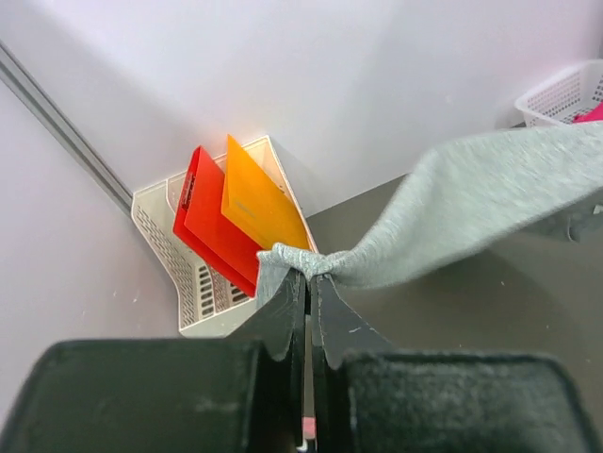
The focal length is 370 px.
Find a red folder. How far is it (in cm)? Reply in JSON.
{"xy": [227, 249], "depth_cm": 68.3}
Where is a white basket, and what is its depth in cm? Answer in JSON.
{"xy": [572, 92], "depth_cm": 94.3}
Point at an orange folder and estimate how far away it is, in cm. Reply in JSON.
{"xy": [254, 203], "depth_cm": 70.4}
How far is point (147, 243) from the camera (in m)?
0.82
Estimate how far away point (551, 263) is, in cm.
69.5
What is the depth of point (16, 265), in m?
0.45
